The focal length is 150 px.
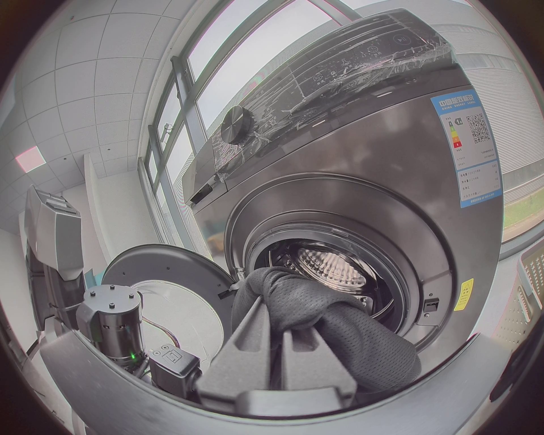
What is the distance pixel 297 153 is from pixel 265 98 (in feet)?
0.303

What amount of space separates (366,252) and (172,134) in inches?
96.69

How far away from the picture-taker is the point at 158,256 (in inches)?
11.11

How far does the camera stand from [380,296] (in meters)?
0.372

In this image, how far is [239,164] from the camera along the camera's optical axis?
0.222 meters

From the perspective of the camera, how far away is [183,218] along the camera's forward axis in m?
2.264

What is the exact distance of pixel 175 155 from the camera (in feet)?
5.970

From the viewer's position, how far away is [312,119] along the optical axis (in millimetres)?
139

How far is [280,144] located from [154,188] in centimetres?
396.9

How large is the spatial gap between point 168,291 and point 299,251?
19.27 inches

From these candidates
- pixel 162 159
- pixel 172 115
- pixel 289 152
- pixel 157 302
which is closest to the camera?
pixel 289 152

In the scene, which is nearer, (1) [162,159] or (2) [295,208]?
(2) [295,208]

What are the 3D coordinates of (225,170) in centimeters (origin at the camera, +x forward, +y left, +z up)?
(24.2, 8.2, 8.1)

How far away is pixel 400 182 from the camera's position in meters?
0.114

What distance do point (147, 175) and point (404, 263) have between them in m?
4.439

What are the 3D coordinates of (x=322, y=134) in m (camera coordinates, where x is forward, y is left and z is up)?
(0.141, -0.053, 0.089)

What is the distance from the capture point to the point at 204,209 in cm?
34.3

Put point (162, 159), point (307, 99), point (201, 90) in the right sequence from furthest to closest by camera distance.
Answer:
point (162, 159) > point (201, 90) > point (307, 99)

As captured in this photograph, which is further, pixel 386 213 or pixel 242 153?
pixel 242 153

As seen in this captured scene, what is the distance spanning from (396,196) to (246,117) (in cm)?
21.2

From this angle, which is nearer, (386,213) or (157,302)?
(386,213)

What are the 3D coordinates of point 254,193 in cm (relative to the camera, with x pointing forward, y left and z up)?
(23.0, 2.9, 3.8)

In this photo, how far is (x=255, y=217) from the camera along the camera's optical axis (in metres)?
0.256
